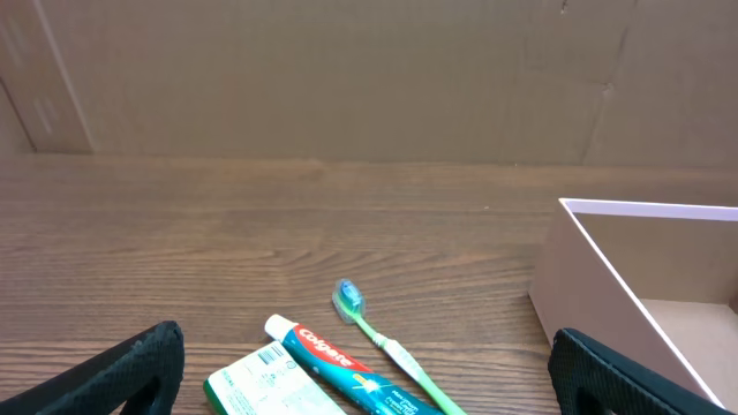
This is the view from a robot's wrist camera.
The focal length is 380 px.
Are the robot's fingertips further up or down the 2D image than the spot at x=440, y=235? down
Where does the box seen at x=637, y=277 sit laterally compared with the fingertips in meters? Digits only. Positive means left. -0.246
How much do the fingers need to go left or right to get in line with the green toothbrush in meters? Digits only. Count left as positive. +0.016
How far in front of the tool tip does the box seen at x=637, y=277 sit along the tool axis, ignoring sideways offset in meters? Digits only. 0.208
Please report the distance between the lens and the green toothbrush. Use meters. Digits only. 0.318
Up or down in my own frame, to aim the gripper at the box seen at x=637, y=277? down
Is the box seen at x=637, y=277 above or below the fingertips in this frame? above
